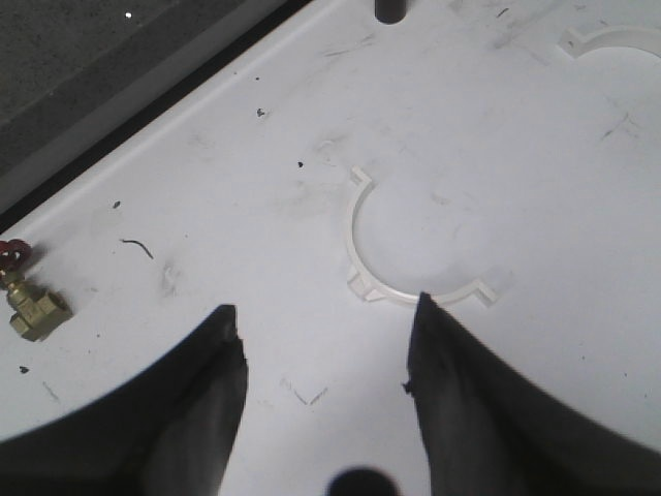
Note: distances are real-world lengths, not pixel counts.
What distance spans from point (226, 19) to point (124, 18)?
91 mm

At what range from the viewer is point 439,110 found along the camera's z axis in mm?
439

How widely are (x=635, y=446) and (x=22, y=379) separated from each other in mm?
436

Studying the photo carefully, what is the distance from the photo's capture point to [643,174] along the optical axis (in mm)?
404

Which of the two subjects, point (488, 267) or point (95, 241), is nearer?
point (488, 267)

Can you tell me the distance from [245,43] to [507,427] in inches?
18.47

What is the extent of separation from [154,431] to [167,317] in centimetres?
34.9

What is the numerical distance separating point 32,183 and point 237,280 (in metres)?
0.20

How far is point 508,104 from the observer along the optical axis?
1.426 feet

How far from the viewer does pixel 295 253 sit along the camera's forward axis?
16.04 inches

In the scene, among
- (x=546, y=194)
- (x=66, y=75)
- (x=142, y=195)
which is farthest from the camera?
(x=142, y=195)

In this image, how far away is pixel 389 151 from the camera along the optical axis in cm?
43.0

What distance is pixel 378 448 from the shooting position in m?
0.35

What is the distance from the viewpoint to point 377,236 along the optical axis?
0.41 metres

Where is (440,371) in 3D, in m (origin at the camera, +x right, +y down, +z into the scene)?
(0.021, 0.029, 0.100)

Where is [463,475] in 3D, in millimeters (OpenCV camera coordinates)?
(22, 43, 87)

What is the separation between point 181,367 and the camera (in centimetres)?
8.9

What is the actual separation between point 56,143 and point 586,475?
1.451 ft

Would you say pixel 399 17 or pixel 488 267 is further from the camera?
pixel 399 17

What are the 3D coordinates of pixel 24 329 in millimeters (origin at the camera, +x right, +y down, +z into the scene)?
(-229, 78, 382)

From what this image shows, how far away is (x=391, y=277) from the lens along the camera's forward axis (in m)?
0.39

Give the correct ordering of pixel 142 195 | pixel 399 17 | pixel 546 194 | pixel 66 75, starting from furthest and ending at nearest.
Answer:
1. pixel 399 17
2. pixel 142 195
3. pixel 546 194
4. pixel 66 75
